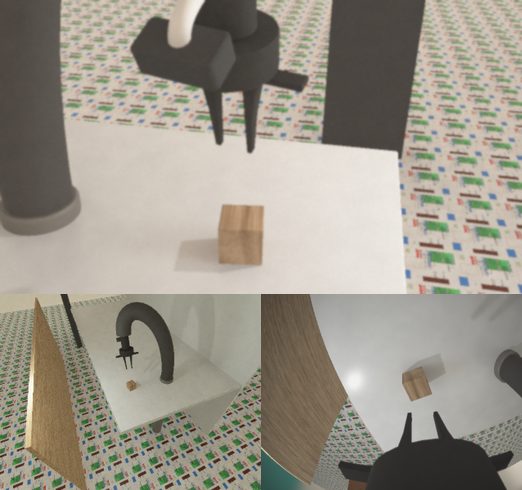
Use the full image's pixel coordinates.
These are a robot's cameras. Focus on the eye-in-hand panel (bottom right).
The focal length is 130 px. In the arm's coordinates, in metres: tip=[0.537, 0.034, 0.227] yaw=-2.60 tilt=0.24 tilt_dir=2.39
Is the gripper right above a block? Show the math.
Block: pixel (416, 384)
Going straight down, the gripper lands at: (413, 368)
Gap right in the picture ~ 0.002 m
Gap up in the picture ~ -0.013 m
Picture right, in the arm's axes = (cos(yaw), sin(yaw)) = (cos(-2.60), sin(-2.60)) = (-0.857, -0.516)
Picture up, in the arm's axes = (-sin(yaw), cos(yaw)) = (0.516, -0.857)
Move = gap right * picture right + gap up * picture up = 0.002 * (-0.857, -0.516) + (-0.013) * (0.516, -0.857) = (-0.008, 0.010) m
Goal = tip + move = (0.537, 0.034) + (-0.008, 0.010) = (0.529, 0.044) m
Distance to move = sqrt((-0.008)**2 + 0.010**2) = 0.013 m
Lined up (within 0.02 m)? 0.013 < 0.02, so yes
